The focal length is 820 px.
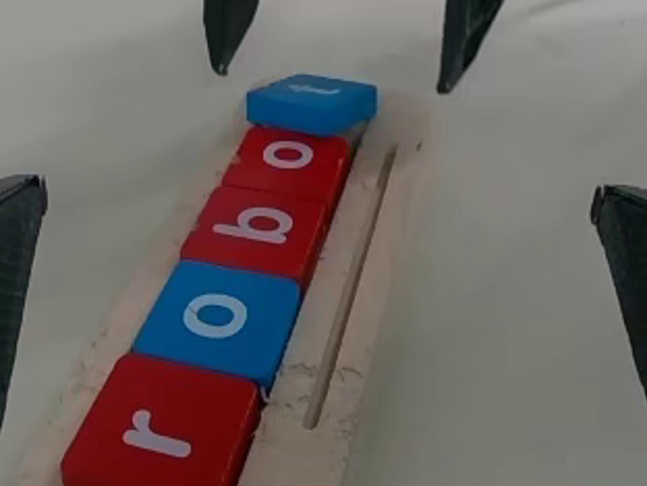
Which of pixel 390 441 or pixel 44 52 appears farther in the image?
pixel 44 52

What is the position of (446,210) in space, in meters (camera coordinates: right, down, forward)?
(0.037, -0.010, 0.253)

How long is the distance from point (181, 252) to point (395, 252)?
58mm

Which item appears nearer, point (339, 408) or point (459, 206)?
point (339, 408)

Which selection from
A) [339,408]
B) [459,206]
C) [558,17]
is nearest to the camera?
[339,408]

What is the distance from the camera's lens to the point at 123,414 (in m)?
0.172

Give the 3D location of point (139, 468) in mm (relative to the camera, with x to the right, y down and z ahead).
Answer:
(-36, 44, 163)

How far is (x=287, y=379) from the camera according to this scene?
18.9cm

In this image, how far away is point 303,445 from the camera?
0.180 meters

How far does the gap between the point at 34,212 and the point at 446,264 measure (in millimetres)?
153

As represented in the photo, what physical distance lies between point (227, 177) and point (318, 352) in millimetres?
66

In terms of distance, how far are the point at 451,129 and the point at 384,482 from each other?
0.142 meters

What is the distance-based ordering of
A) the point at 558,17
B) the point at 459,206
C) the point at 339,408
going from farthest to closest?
the point at 558,17
the point at 459,206
the point at 339,408

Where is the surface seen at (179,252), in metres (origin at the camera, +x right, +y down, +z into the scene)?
(-0.039, 0.002, 0.220)

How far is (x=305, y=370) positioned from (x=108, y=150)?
117 mm

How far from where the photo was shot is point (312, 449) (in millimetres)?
177

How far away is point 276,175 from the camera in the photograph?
0.787ft

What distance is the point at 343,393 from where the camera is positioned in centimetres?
18.9

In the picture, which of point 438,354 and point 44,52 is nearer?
point 438,354

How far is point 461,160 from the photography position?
27.3 cm

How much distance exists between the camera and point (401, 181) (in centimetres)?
25.5

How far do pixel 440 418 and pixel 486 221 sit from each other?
0.076 metres

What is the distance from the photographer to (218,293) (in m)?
0.201
